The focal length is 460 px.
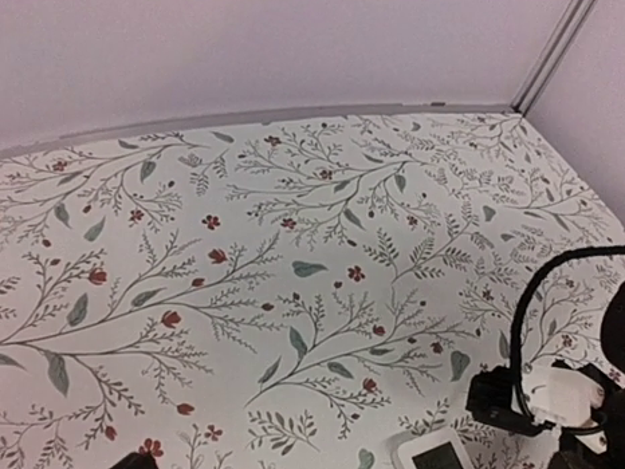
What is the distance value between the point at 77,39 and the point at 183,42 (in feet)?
0.372

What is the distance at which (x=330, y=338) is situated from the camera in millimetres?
370

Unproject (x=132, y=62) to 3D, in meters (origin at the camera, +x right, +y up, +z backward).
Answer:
(-0.191, 0.181, -0.435)

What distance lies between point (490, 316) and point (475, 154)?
0.278 metres

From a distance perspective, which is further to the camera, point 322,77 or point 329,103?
point 329,103

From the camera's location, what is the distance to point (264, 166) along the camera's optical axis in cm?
48.6

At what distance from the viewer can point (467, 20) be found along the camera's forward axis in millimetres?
590

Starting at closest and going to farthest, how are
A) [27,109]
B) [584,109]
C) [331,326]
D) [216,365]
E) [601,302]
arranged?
[216,365] < [331,326] < [27,109] < [601,302] < [584,109]

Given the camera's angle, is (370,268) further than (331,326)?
Yes

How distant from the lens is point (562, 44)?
0.692 metres

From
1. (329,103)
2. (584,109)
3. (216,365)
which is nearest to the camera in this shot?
(216,365)

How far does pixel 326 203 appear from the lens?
0.473 m

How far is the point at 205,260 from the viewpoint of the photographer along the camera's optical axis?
390 millimetres

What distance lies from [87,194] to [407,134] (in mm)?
405

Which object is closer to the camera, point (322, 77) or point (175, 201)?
point (175, 201)

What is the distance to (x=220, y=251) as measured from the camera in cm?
40.1

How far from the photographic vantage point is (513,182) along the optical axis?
1.956 ft

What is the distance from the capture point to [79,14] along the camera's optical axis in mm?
369

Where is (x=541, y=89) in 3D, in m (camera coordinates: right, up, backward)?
(0.432, 0.284, -0.771)

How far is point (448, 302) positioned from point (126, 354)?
293 mm

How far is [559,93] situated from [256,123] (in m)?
0.577

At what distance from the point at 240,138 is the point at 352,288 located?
0.722 feet

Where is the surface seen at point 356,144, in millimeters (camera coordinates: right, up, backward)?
(53, 112, -555)
